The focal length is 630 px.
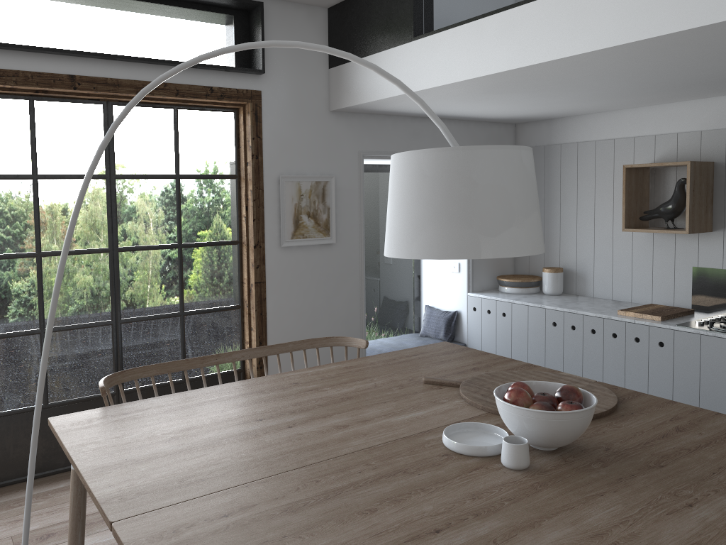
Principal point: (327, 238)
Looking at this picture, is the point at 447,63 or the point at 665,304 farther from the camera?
the point at 665,304

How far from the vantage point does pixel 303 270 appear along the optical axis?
168 inches

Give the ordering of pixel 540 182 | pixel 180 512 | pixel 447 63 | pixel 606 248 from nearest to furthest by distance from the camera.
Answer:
pixel 180 512 < pixel 447 63 < pixel 606 248 < pixel 540 182

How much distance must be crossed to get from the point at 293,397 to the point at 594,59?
1.98 meters

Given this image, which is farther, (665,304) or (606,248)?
(606,248)

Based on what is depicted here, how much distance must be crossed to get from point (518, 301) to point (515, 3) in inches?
95.5

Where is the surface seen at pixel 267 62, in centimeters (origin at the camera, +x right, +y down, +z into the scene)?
(-39, -114, 405)

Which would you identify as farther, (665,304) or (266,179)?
(665,304)

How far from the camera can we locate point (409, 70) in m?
3.61

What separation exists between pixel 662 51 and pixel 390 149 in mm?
2193

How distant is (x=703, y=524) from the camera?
1.53 metres

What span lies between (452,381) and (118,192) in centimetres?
225

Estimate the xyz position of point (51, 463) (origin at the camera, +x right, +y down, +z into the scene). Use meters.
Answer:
(-1.57, 1.28, 3.59)

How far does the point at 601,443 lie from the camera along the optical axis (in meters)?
2.02

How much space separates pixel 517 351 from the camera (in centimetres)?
474

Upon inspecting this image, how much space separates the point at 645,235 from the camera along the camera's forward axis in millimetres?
4442

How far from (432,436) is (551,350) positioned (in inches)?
106

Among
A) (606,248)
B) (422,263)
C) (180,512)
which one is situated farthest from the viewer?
(422,263)

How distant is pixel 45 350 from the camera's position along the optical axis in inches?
78.2

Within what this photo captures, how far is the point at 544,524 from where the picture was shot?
1540 millimetres

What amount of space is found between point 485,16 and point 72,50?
2163mm

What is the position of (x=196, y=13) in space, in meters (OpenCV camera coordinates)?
(-0.82, -1.41, 3.90)

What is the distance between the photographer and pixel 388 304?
546 centimetres
